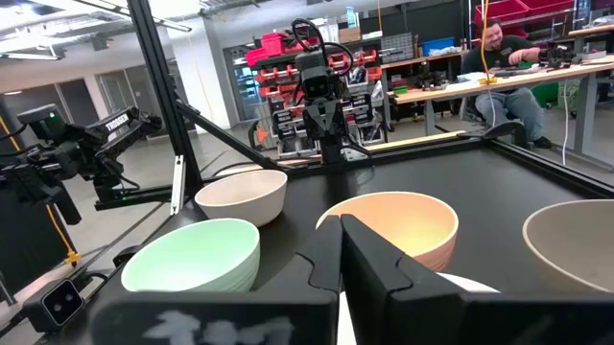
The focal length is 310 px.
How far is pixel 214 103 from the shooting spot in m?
4.996

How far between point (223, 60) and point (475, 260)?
5.161 metres

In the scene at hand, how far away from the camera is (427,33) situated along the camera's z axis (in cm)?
359.4

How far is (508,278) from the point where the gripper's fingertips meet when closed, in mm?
326

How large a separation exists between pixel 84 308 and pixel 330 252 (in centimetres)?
49.5

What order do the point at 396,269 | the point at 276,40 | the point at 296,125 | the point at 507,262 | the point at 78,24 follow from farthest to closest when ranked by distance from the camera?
the point at 78,24, the point at 276,40, the point at 296,125, the point at 507,262, the point at 396,269

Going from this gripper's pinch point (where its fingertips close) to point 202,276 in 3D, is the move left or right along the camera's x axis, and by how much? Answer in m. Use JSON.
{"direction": "left", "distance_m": 0.147}

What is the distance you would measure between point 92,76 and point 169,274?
5.364 meters

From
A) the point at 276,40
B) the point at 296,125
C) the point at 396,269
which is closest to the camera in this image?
the point at 396,269

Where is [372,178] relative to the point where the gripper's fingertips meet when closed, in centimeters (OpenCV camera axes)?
(13.9, -0.5, 58.4)

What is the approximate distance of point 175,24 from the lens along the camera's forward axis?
4666 mm

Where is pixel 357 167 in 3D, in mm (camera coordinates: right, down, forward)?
(129, -14, 777)

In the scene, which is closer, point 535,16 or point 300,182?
point 300,182

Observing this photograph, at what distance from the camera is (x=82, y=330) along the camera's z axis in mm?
378

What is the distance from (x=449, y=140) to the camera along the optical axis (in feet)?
2.603

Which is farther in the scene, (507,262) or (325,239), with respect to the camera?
(507,262)

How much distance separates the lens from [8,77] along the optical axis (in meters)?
4.459

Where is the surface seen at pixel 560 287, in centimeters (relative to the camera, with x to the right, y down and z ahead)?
(19.2, 8.6, 23.0)

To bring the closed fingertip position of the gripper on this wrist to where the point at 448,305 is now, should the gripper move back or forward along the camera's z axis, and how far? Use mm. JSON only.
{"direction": "back", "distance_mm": 71}

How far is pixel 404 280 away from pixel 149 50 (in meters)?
0.803

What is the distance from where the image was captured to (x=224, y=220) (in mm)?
422

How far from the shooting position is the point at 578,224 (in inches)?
11.83

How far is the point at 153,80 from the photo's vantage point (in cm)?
72.0

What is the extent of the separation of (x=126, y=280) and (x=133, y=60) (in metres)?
5.154

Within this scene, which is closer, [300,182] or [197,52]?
[300,182]

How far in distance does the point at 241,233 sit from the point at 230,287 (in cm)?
9.0

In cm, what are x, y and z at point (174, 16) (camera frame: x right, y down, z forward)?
(-200.9, -237.9, 465.5)
